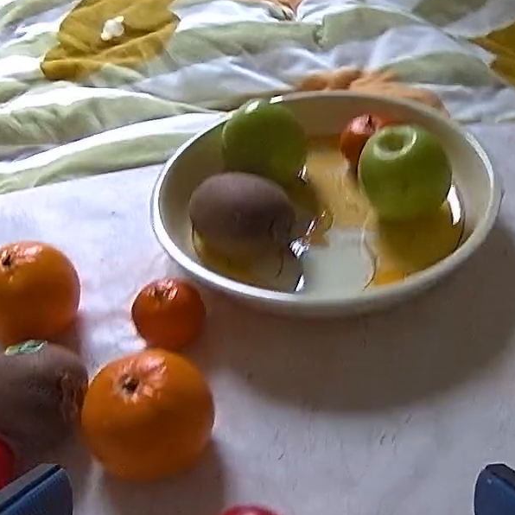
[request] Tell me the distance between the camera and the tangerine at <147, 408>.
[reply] 26.1 cm.
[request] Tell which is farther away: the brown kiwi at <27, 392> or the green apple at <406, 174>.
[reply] It would be the green apple.
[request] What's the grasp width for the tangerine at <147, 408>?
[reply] About 5.9 cm.
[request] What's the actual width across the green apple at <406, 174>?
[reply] I'd estimate 5.0 cm.
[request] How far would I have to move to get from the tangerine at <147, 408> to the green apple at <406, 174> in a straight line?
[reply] Just about 18.5 cm.
